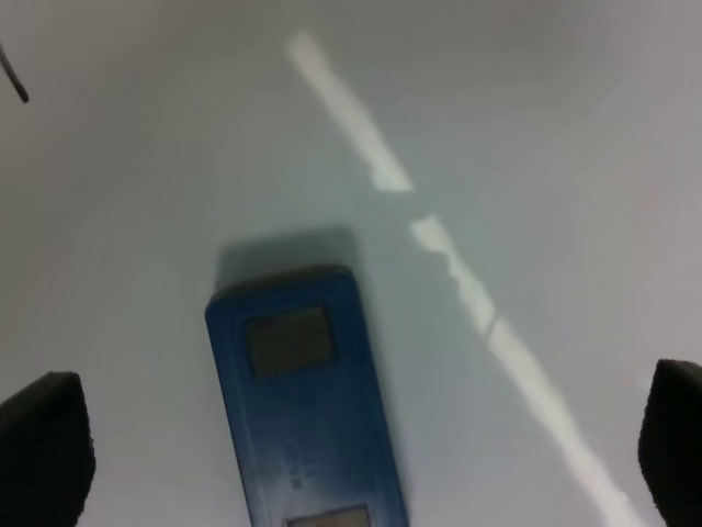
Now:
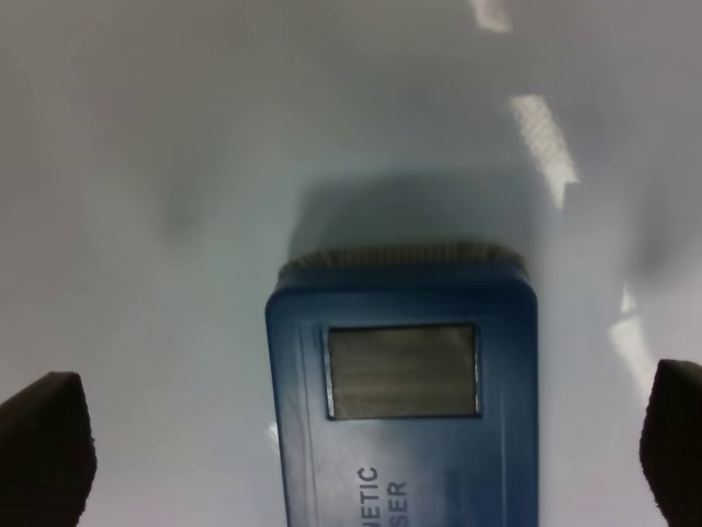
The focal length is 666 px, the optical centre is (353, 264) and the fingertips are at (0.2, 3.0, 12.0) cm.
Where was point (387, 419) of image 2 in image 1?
[286, 372]
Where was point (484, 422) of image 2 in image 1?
[338, 359]
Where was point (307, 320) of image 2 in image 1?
[232, 316]
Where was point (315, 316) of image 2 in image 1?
[236, 313]
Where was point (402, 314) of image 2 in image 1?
[285, 303]
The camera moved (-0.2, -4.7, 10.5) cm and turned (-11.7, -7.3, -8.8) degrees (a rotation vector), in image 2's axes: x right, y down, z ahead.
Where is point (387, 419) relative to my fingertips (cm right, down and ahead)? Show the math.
Same point in image 1: (286, 372)
Lens distortion: small
Without the rotation = (286, 372) rotated by (11.7, 7.3, 8.8) degrees = (366, 230)
Parallax in y = 230 - 419 = -189 px
Pixels from centre = 230 - 264 = -34 px
Depth = (focal length * move down - pixels from centre * move ahead) / parallax = (666 * (-4.7) - (-34) * 10.5) / (-189) = (-3130.2 - (-357)) / (-189) = -2773.2 / (-189) = 14.7 cm
Right of the camera = (x - centre x) * depth / focal length = (387 - 353) * 14.7 / 666 = 0.8 cm
Down from the camera = (y - centre y) * depth / focal length = (419 - 264) * 14.7 / 666 = 3.4 cm
From the fingertips = (right, down, depth) - fingertips = (0.8, 3.4, 14.7) - (0.2, 3.0, 12.0) = (0.6, 0.4, 2.7) cm
Would closing now pinch that exact spot? no
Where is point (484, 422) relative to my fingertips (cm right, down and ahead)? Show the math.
Same point in image 1: (338, 359)
Lens distortion: small
Without the rotation = (338, 359) rotated by (11.7, 7.3, 8.8) degrees = (419, 226)
Parallax in y = 226 - 422 = -196 px
Pixels from centre = 226 - 264 = -38 px
Depth = (focal length * move down - pixels from centre * move ahead) / parallax = (666 * (-4.7) - (-38) * 10.5) / (-196) = (-3130.2 - (-399)) / (-196) = -2731.2 / (-196) = 13.9 cm
Right of the camera = (x - centre x) * depth / focal length = (484 - 353) * 13.9 / 666 = 2.7 cm
Down from the camera = (y - centre y) * depth / focal length = (422 - 264) * 13.9 / 666 = 3.3 cm
From the fingertips = (right, down, depth) - fingertips = (2.7, 3.3, 13.9) - (0.2, 3.0, 12.0) = (2.5, 0.3, 1.9) cm
Would closing now pinch that exact spot? no
